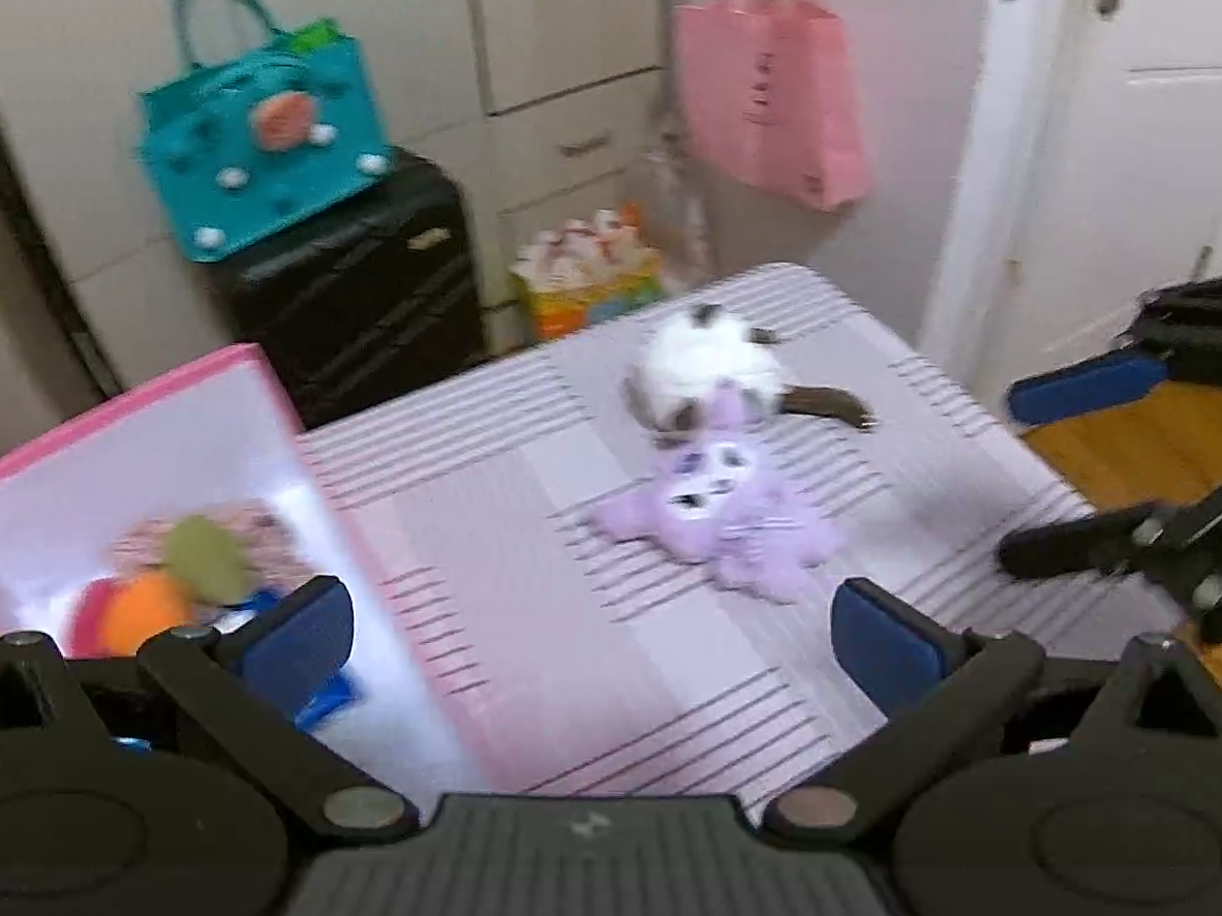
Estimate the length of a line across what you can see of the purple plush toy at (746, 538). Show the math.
Real size ≈ 10.4 cm
Endpoints: (663, 454), (800, 593)
Apparent size = √((800 - 663)² + (593 - 454)²) = 195 px
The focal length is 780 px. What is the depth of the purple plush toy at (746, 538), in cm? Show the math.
Distance from the camera = focal length × real size / apparent size = 780 × 10.4 / 195 = 41.6 cm
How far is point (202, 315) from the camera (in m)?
1.10
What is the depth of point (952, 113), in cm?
79.9
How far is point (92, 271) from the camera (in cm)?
94.5
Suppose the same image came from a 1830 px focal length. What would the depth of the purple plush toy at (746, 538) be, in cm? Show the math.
Distance from the camera = focal length × real size / apparent size = 1830 × 10.4 / 195 = 97.6 cm
